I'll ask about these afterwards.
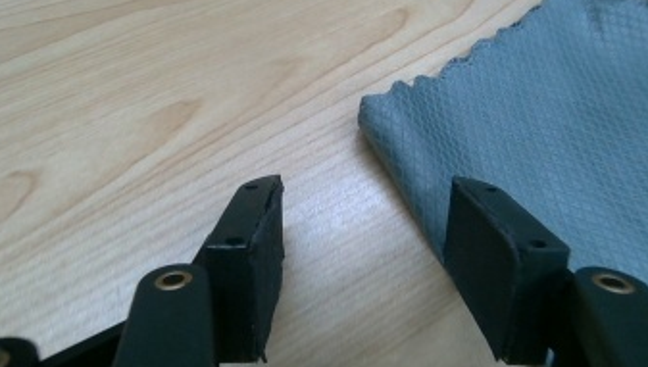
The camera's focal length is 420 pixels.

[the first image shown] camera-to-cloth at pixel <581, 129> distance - 0.127 m
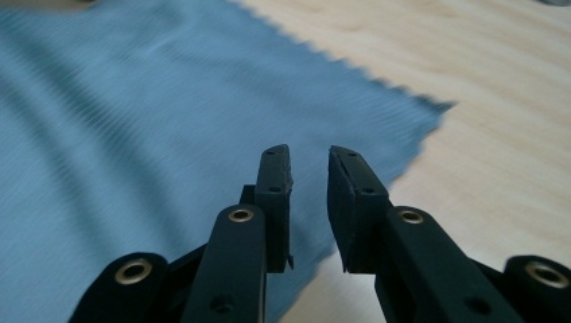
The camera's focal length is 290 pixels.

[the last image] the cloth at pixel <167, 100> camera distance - 0.167 m
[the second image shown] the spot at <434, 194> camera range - 0.143 m
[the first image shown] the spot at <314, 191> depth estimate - 0.119 m
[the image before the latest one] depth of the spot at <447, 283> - 0.107 m
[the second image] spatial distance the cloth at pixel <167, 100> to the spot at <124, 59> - 0.048 m
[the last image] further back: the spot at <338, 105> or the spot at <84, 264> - The spot at <338, 105>
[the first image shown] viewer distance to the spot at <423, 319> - 0.102 m
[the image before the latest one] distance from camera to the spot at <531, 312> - 0.069 m
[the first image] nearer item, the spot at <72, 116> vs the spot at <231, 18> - The spot at <72, 116>
